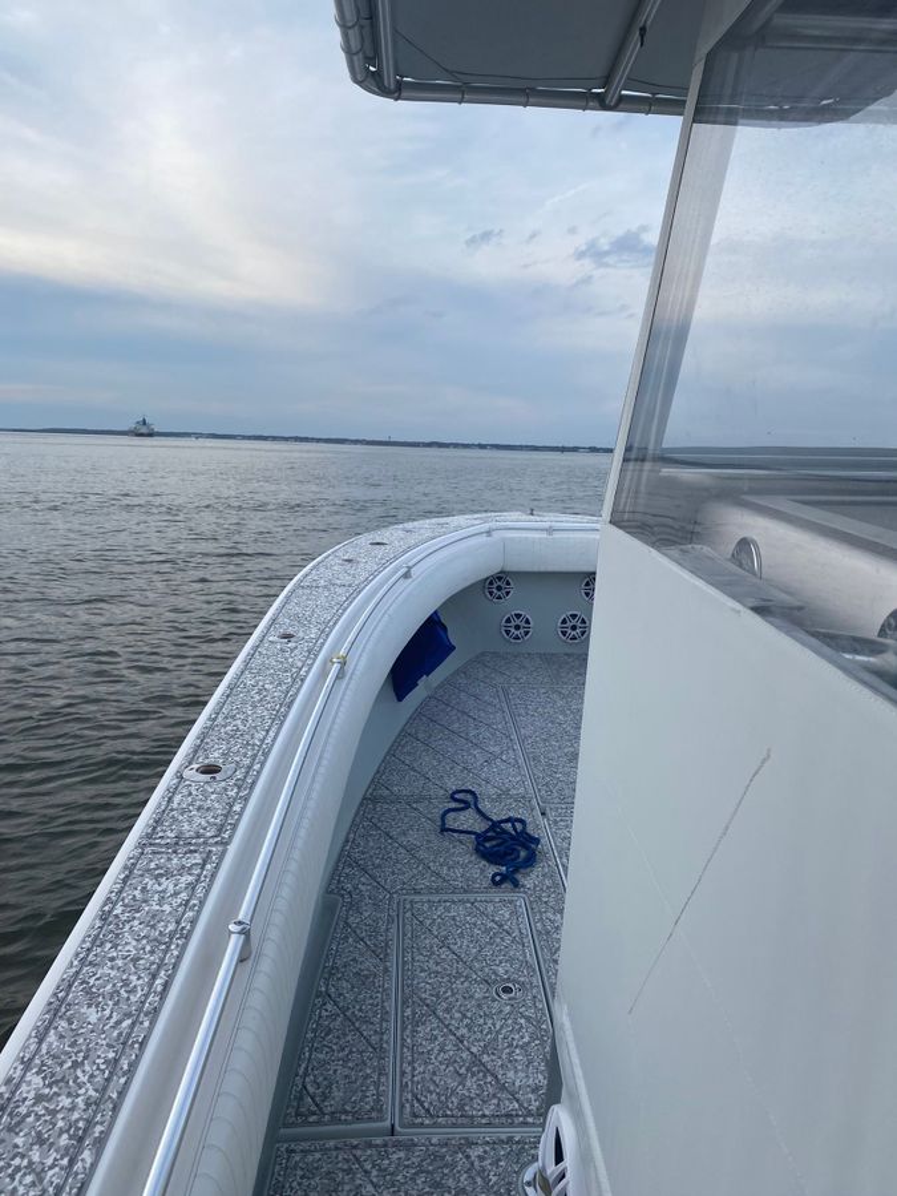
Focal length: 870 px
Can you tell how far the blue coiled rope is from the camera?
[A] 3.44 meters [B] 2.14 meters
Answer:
A
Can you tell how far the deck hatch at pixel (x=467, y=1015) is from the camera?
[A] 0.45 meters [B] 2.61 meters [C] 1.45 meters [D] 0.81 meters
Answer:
B
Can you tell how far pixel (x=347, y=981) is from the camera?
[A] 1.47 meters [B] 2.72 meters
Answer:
B
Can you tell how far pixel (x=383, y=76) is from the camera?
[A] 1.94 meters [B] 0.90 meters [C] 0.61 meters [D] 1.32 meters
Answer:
A
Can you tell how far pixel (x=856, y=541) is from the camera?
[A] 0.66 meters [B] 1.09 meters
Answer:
B
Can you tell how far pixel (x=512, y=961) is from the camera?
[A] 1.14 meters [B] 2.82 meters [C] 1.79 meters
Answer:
B
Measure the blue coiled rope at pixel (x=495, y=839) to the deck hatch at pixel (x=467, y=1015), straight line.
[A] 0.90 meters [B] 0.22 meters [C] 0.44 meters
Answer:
A
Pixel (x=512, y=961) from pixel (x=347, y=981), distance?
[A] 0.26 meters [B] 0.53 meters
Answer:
B
